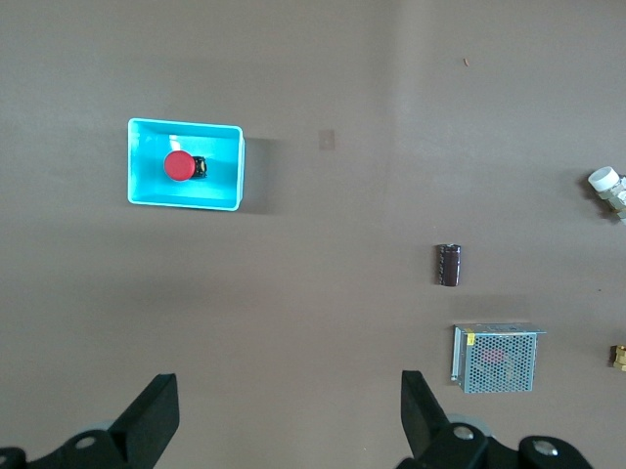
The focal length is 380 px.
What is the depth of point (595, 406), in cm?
63.4
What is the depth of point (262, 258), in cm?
57.8
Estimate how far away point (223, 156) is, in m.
0.554
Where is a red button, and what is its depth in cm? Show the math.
Location: (179, 161)
Edge pixels: (164, 165), (195, 165)
Span in pixels = 195 − 164 = 31 px
Physical span ≈ 3.8 cm
Depth = focal length × physical span ÷ span in pixels = 380 × 3.8 ÷ 31 = 46.6 cm
